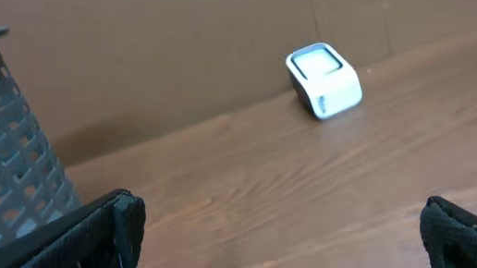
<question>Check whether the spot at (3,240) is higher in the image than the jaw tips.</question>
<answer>No.</answer>
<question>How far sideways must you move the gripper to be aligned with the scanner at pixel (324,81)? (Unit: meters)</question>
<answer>My estimate is 0.073 m to the right.</answer>
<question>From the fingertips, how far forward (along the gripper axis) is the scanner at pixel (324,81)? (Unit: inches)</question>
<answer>15.0 in more.</answer>
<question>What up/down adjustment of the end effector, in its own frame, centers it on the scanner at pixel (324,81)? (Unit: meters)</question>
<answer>Move the gripper 0.112 m down.</answer>
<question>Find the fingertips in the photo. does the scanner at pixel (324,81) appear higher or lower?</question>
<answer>In the photo, the scanner at pixel (324,81) appears higher than the fingertips.</answer>
